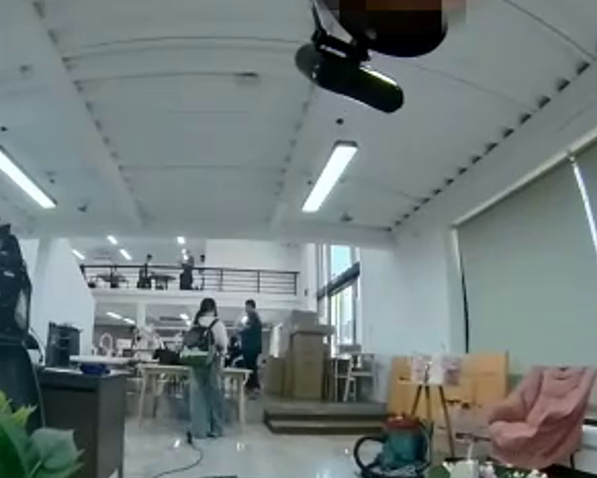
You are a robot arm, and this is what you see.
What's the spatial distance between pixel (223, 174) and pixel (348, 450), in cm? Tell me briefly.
As the crow flies, pixel (223, 174) to pixel (348, 450) is 319.4 cm.

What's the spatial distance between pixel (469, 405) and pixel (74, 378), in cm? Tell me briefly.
As the crow flies, pixel (469, 405) to pixel (74, 378) is 337.4 cm.

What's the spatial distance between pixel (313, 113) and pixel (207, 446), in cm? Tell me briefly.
As the crow flies, pixel (313, 113) to pixel (207, 446) is 309.4 cm.

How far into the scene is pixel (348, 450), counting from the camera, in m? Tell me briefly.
The camera is separated from pixel (348, 450) by 2.613 m.

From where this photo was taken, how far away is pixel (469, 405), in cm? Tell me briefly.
Looking through the camera, pixel (469, 405) is about 273.7 cm away.

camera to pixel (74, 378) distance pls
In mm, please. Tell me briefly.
The distance from the camera to pixel (74, 378) is 1019 mm.

